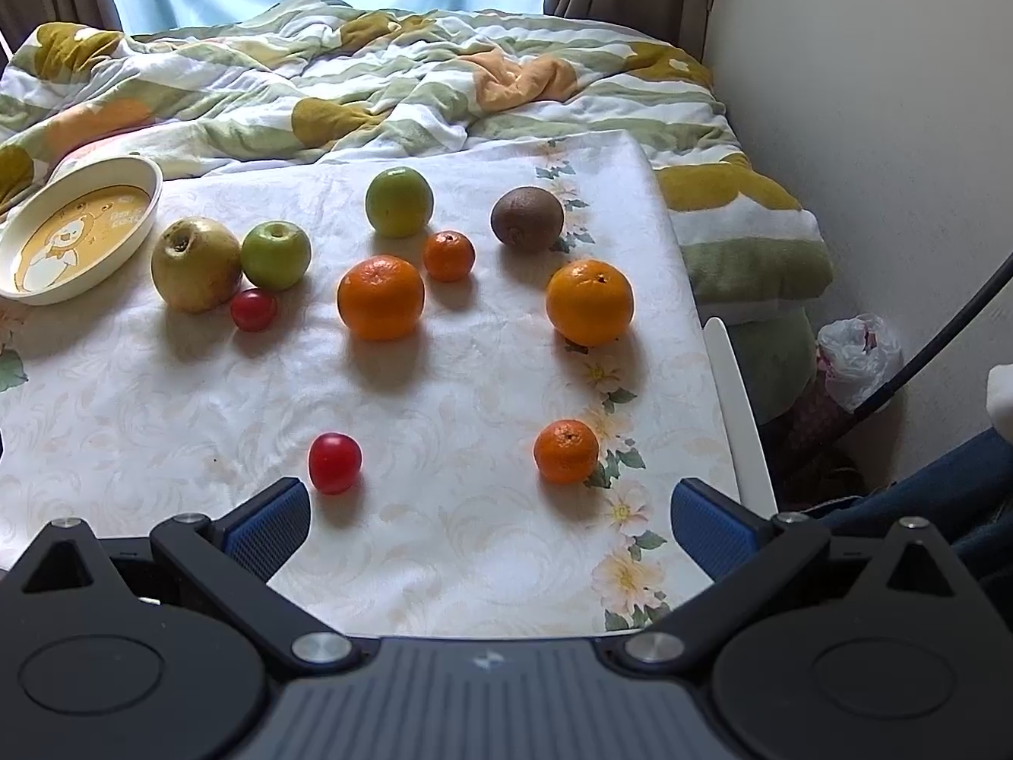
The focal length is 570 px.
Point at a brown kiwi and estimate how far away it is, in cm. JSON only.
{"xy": [527, 220], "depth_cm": 39.4}
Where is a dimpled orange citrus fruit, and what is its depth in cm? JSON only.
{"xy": [379, 299], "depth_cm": 33.9}
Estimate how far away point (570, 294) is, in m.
0.34
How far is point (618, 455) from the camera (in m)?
0.31
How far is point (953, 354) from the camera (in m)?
0.55
